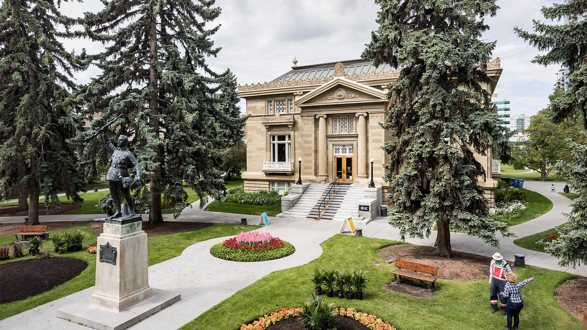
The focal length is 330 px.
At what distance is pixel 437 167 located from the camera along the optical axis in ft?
43.8

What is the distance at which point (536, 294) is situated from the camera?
1038 centimetres

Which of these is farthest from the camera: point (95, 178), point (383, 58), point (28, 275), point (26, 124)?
point (95, 178)

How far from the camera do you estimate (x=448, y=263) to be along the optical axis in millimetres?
13625

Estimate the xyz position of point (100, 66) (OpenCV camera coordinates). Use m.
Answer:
(-11.47, -5.85, 19.44)

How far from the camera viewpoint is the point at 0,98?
834 inches

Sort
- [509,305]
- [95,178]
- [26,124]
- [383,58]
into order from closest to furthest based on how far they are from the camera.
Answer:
[509,305] < [383,58] < [26,124] < [95,178]

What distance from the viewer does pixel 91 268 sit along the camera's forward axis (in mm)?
13242

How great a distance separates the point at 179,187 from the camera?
1889cm

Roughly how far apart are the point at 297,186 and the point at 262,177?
21.0 ft

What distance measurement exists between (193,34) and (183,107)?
16.6 ft

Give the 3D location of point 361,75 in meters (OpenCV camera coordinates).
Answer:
(6.16, -8.16, 29.70)

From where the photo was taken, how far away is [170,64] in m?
20.0

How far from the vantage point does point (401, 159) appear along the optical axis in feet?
49.5

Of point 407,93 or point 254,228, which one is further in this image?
point 254,228

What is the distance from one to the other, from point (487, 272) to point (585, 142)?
9.82m

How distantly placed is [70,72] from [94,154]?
28.1ft

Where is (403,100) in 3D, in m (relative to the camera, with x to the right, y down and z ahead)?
(5.06, -2.96, 15.01)

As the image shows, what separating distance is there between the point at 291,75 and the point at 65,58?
20820mm

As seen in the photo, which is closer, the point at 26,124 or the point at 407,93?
the point at 407,93

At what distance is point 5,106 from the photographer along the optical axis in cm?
2138

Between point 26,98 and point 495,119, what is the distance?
83.6 feet
